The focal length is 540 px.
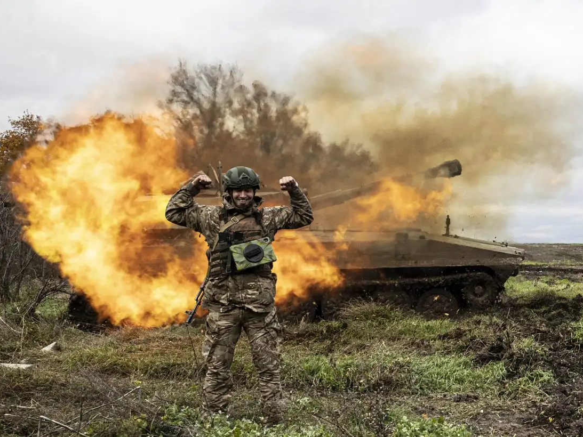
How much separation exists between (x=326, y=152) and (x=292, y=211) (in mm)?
9841

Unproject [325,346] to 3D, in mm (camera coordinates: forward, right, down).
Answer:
(7859, 492, 1863)

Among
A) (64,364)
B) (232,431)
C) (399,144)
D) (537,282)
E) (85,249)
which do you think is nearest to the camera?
(232,431)

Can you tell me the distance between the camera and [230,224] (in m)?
4.94

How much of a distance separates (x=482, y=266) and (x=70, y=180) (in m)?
8.51

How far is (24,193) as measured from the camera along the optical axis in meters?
9.75

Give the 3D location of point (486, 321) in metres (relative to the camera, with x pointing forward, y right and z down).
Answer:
(9.53, 3.49, 1.84)

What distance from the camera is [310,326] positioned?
9369 millimetres

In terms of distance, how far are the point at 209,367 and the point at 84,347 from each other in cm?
368

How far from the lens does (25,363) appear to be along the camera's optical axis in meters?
6.89

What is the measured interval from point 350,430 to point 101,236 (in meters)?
7.03

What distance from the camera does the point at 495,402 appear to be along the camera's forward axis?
5581 millimetres

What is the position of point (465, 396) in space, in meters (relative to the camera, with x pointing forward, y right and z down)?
(5.73, 1.87, 1.92)

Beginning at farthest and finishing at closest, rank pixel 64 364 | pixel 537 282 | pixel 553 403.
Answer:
pixel 537 282 > pixel 64 364 > pixel 553 403

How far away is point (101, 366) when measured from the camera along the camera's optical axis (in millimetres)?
6700

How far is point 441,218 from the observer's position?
12.5 metres

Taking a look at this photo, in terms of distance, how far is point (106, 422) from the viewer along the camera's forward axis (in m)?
4.40

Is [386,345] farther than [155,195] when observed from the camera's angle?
No

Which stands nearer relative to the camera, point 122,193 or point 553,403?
point 553,403

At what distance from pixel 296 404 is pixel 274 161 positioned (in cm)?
1092

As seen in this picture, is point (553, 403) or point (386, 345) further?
point (386, 345)

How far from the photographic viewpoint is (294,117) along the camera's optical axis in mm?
15468

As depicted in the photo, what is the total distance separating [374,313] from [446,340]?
7.18 feet
